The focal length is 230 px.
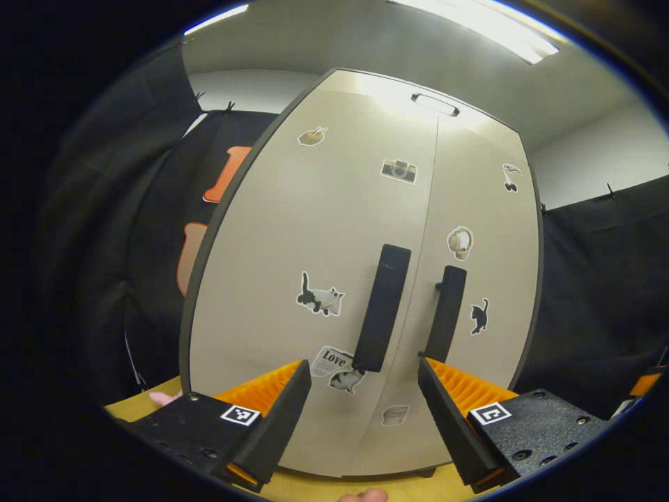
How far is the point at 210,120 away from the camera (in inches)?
31.60

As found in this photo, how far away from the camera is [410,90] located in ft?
1.172

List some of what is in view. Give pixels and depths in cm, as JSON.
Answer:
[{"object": "cabinet", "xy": [312, 230], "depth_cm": 25.3}]

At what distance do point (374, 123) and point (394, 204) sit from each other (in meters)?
0.175

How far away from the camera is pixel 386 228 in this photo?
0.838 ft

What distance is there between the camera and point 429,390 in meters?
0.104

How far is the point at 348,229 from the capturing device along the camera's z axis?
0.254m

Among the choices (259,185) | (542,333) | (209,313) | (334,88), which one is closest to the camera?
(209,313)

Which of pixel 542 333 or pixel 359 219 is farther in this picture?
pixel 542 333

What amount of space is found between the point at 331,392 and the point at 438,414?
166 mm

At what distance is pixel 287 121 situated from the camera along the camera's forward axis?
298mm

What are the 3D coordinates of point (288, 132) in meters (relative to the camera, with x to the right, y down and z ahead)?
(-0.077, -0.204, 0.291)

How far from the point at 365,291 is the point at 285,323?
0.098 m

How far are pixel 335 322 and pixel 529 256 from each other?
32.7 centimetres

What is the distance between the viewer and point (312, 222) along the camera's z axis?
256mm

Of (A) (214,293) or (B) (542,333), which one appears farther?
(B) (542,333)

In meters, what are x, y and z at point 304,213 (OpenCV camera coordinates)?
(-0.036, -0.049, 0.258)

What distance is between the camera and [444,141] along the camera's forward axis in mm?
302
